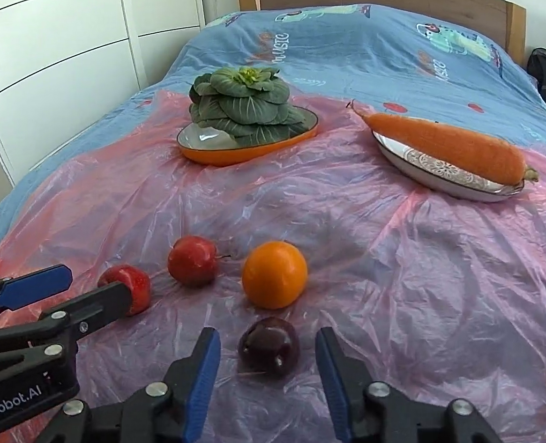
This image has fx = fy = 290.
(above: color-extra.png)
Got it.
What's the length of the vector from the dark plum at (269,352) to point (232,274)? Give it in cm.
Approximately 7.0 cm
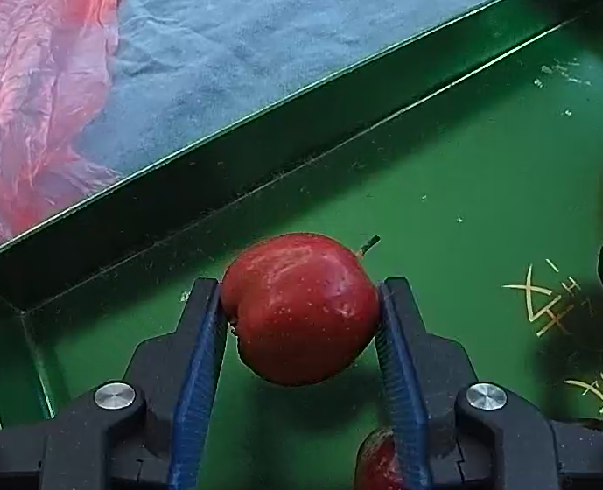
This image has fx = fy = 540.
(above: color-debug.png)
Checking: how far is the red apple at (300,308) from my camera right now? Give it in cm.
Approximately 10.5 cm
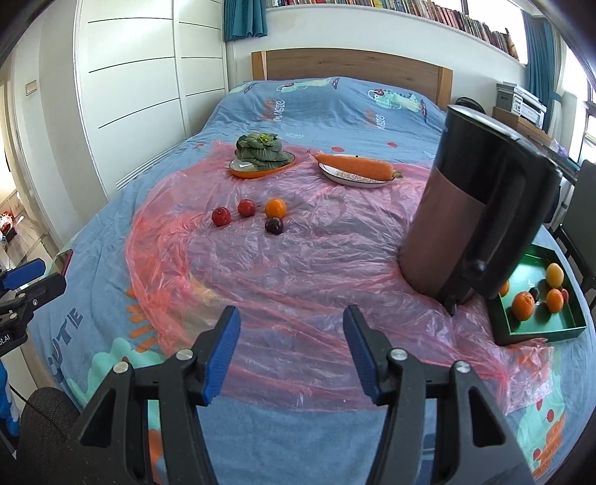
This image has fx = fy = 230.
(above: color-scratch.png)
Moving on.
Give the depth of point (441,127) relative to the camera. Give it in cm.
Approximately 99.3 cm
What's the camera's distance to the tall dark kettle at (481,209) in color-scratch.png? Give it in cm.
Approximately 16.9 cm
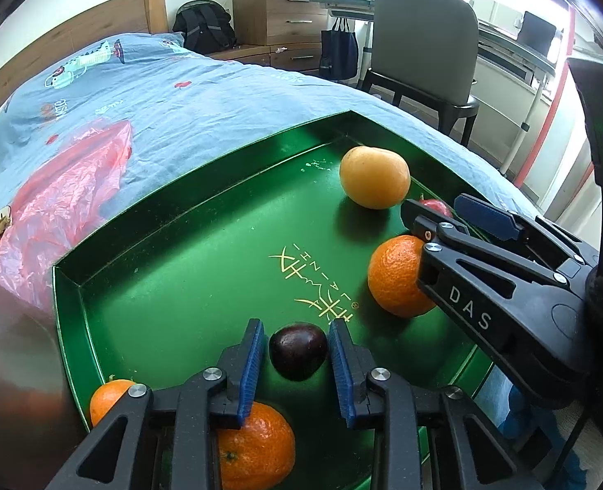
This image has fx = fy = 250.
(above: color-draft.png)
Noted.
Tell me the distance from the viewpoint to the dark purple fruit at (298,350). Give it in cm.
Approximately 10.1 cm
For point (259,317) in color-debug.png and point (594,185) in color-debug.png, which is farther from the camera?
Point (594,185) in color-debug.png
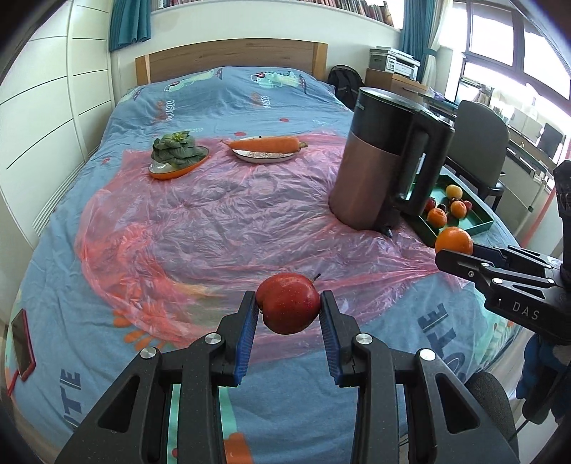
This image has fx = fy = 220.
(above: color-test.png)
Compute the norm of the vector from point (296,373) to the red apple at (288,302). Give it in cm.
Approximately 15.7 cm
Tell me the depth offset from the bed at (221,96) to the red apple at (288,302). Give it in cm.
Approximately -84.2 cm
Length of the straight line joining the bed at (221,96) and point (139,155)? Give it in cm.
Approximately 66.9 cm
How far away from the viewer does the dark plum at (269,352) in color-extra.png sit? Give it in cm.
Approximately 12.4 cm
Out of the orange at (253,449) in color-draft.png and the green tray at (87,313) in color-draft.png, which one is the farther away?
The green tray
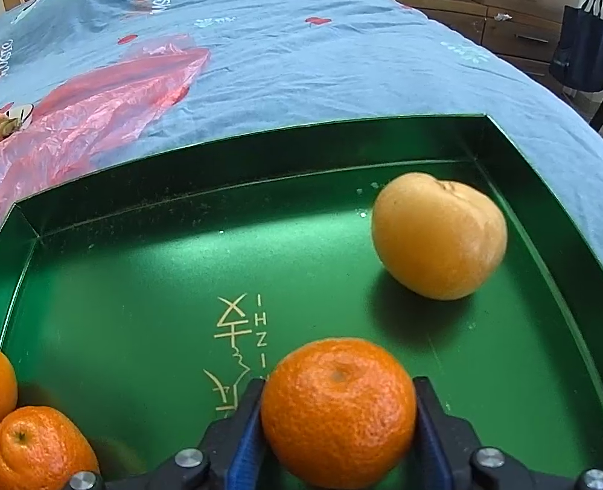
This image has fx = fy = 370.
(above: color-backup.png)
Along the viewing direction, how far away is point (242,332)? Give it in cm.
Approximately 14.6 cm
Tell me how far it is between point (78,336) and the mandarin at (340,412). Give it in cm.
Approximately 13.7 cm
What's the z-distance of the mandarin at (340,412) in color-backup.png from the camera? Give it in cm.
Approximately 8.6 cm
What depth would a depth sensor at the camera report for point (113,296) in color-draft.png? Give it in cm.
Approximately 13.8 cm
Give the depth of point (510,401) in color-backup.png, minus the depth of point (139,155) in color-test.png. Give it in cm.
-40.4 cm
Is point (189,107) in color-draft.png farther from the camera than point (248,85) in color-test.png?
No
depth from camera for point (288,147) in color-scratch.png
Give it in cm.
Approximately 62.0 cm
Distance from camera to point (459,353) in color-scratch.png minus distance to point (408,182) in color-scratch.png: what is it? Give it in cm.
Approximately -26.4 cm
